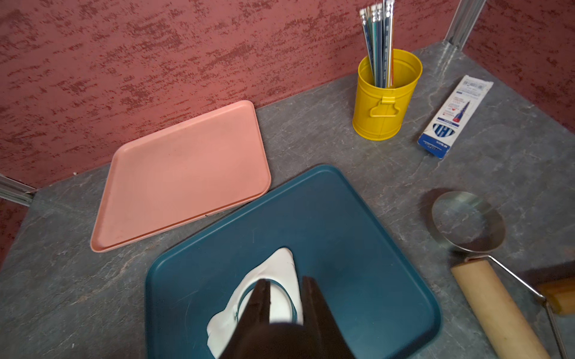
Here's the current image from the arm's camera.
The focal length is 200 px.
**Panning which way, left or right, would bring the tray at (194,168) through the centre of the view before it exits?
Options: left | right**
left

**To put the wooden rolling pin at (514,339) at the image centre by turning the camera, should the camera turn left or right?
Options: left | right**
right

**With x increasing rightward, is the step dx from the image centre to the tray at (194,168) positive?
Options: no | yes**
no

